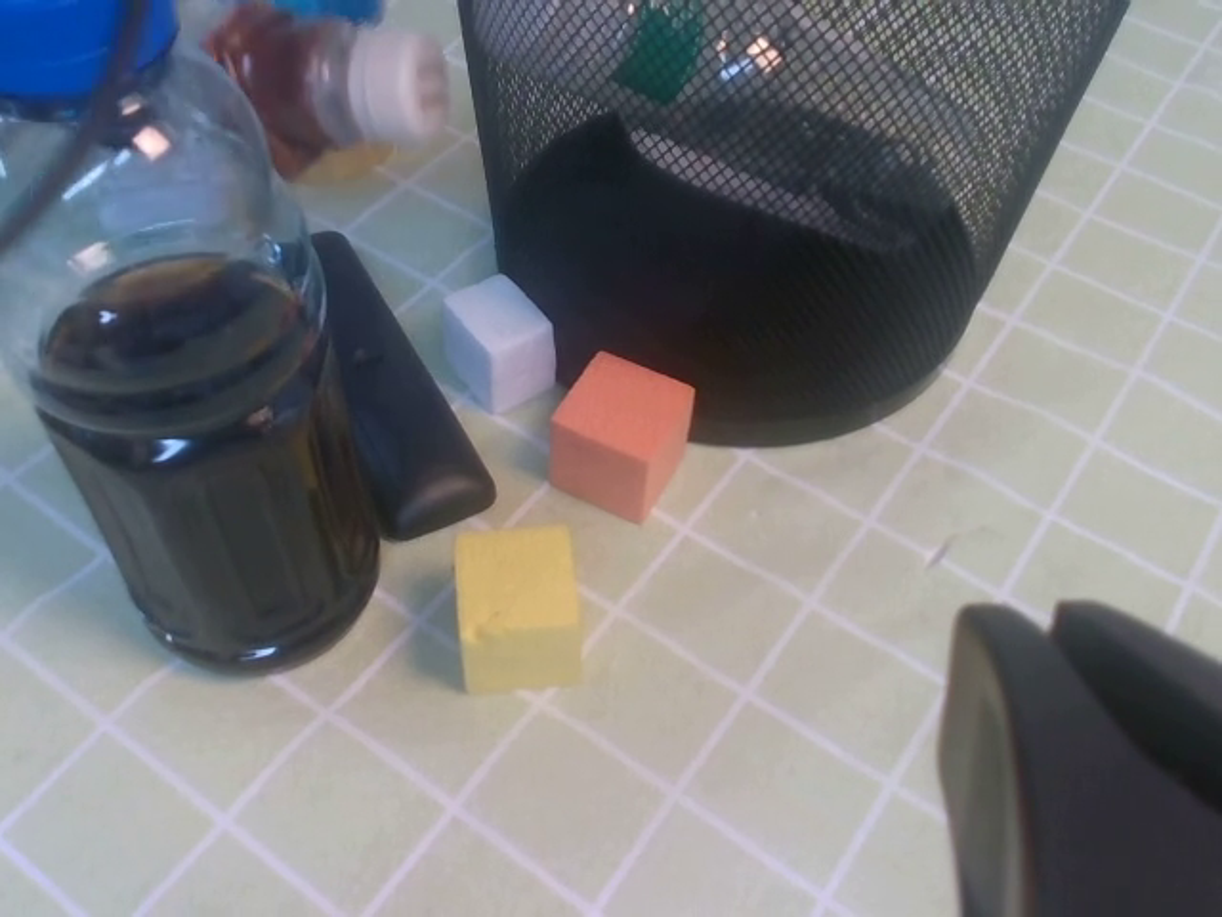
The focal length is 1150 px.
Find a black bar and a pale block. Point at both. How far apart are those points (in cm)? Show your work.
Black bar: pixel (390, 411), depth ≈ 38.2 cm
Pale block: pixel (499, 339), depth ≈ 38.4 cm
Offset across the image ≈ 4.3 cm
Depth offset = 38.4 - 38.2 = 0.2 cm
Straight-line distance = √(offset across the image² + depth offset²) = √(4.3² + 0.2²) = 4.3 cm
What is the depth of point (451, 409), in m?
0.39
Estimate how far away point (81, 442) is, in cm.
25.7
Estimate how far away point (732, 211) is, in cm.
33.4
